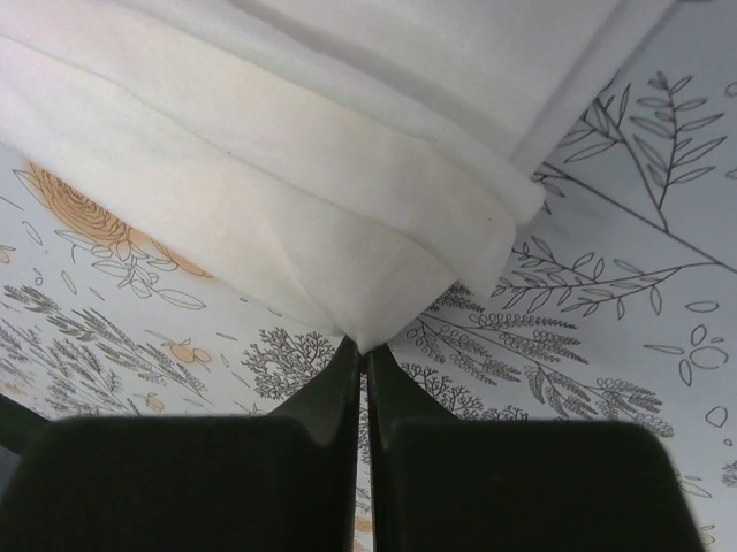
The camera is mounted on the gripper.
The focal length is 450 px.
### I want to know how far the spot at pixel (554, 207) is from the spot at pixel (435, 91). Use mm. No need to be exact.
About 38 millimeters.

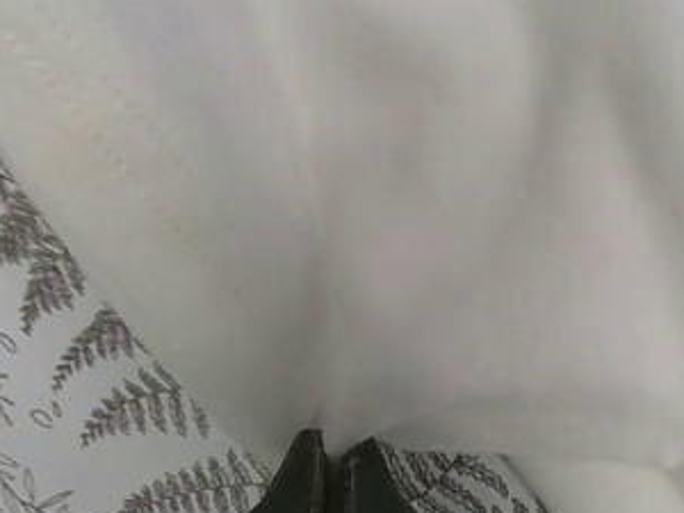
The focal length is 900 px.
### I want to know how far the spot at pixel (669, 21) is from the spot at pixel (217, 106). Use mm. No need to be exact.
About 77 millimeters.

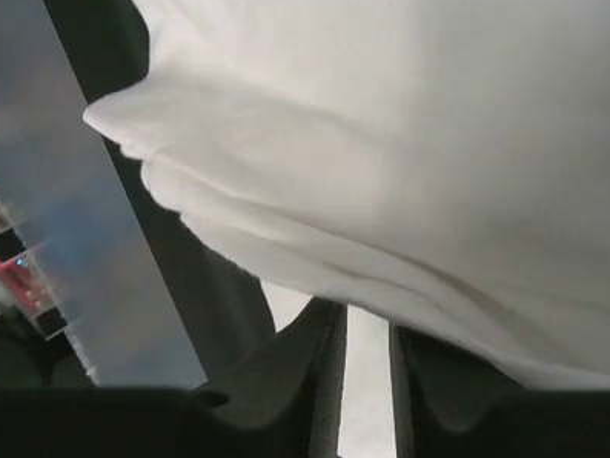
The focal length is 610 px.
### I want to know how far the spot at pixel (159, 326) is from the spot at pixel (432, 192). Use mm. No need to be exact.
About 280 millimeters.

